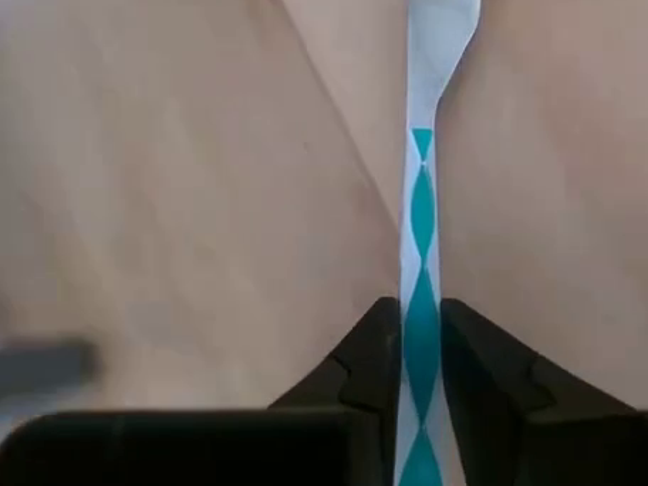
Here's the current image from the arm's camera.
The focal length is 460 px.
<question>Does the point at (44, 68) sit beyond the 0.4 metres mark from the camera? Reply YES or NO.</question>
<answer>NO</answer>
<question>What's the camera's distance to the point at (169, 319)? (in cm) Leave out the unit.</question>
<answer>14.9</answer>
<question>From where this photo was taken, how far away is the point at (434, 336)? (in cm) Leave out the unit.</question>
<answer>10.2</answer>
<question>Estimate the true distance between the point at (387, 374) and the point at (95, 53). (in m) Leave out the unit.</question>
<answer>0.157</answer>
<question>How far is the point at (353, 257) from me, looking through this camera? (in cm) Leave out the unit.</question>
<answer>13.4</answer>
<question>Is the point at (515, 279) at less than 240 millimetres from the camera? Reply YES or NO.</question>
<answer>YES</answer>
